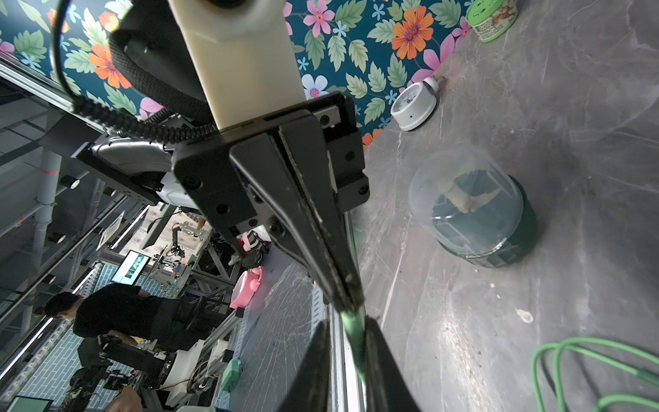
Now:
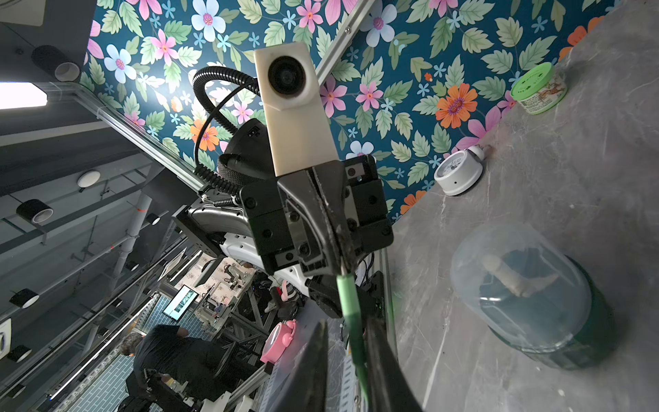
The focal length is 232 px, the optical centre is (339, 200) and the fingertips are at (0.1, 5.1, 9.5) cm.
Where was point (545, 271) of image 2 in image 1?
[490, 187]
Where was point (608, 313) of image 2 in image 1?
[534, 218]
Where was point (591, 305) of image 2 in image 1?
[523, 212]
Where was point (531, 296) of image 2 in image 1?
[476, 210]
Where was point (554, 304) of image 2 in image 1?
[496, 214]
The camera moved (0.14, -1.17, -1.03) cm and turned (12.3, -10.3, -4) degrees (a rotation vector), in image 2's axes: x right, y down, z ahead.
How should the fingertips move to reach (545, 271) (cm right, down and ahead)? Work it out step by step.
Match in image 1: (490, 187)
Lens distortion: small, but non-square pixels can throw off triangulation
Depth by eye ≈ 17.4 cm
Right of the camera ≈ 15.5 cm
Down from the camera ≈ 5.0 cm
From the fingertips = (right, down, depth) − fingertips = (15.5, 5.0, 17.4) − (0.1, 5.1, 9.5) = (15.4, -0.1, 7.9) cm
Would the fingertips close on that exact spot? no
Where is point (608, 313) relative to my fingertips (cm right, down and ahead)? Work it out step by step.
Match in image 1: (534, 218)
Lens distortion: small, but non-square pixels can throw off triangulation
Depth by eye ≈ 18.1 cm
Right of the camera ≈ 21.1 cm
Down from the camera ≈ 8.4 cm
From the fingertips = (right, down, depth) − fingertips = (21.1, 8.4, 18.1) − (0.1, 5.1, 9.5) = (21.0, 3.3, 8.6) cm
Would the fingertips close on that exact spot? no
